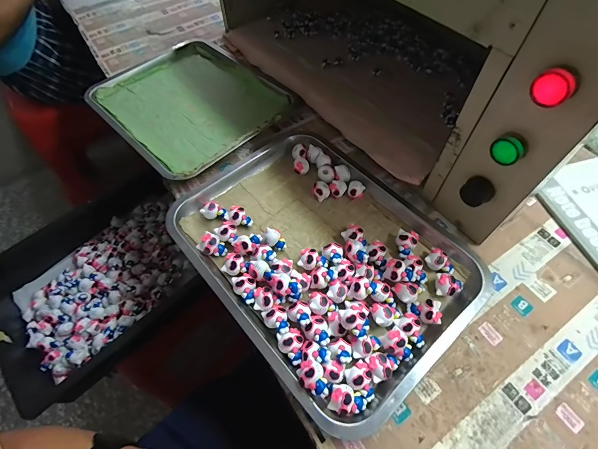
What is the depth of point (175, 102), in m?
0.56
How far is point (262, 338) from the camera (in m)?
0.38
